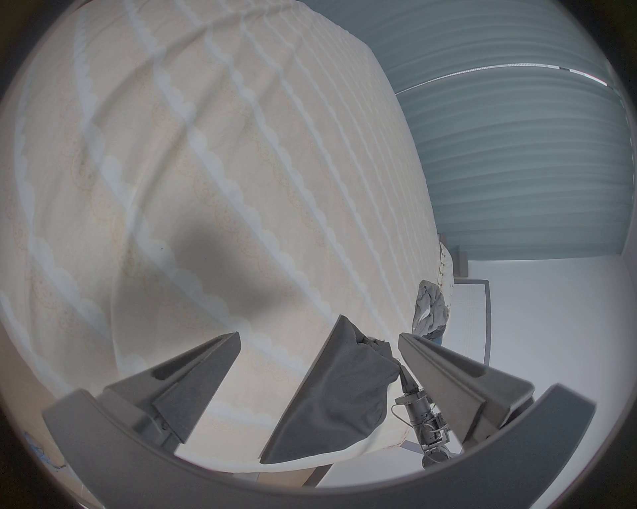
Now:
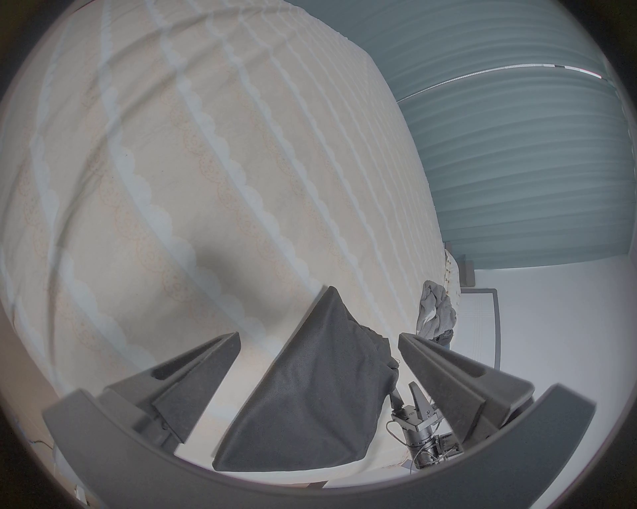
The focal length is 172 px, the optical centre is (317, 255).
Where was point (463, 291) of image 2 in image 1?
[456, 282]
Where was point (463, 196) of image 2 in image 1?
[459, 191]
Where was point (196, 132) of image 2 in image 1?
[226, 206]
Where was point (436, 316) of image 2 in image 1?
[430, 314]
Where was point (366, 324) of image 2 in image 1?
[371, 334]
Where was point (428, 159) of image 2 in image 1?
[425, 153]
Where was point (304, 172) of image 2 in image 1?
[324, 220]
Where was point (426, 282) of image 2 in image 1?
[422, 283]
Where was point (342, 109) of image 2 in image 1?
[352, 131]
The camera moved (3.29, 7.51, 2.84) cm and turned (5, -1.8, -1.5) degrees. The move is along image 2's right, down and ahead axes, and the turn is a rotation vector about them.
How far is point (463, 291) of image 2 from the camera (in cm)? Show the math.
Same point in image 1: (456, 282)
Lens distortion: too large to triangulate
Depth by eye ≈ 126.4 cm
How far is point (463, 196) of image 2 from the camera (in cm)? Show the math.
Same point in image 1: (459, 191)
Lens distortion: too large to triangulate
Depth by eye ≈ 110.5 cm
